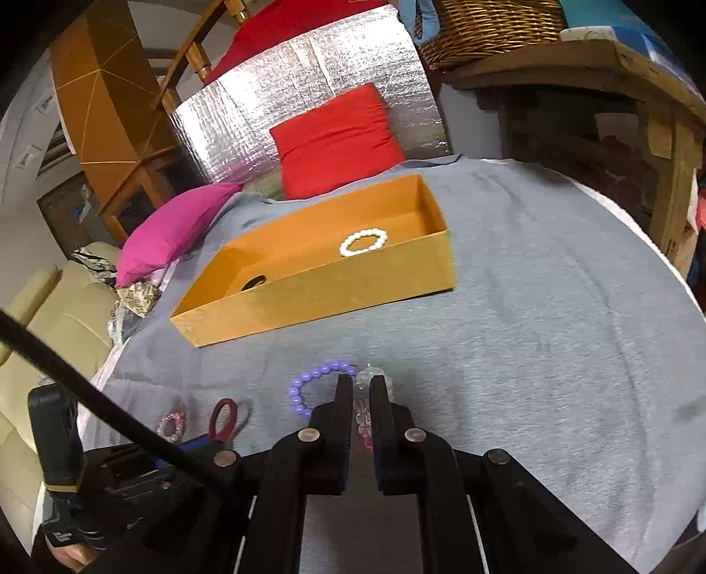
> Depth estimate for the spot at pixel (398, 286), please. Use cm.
24.9cm
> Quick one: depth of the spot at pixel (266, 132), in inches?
32.7in
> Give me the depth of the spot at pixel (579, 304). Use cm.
17.9cm
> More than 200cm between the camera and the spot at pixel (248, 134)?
nope
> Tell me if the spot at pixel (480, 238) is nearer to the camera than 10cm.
nope
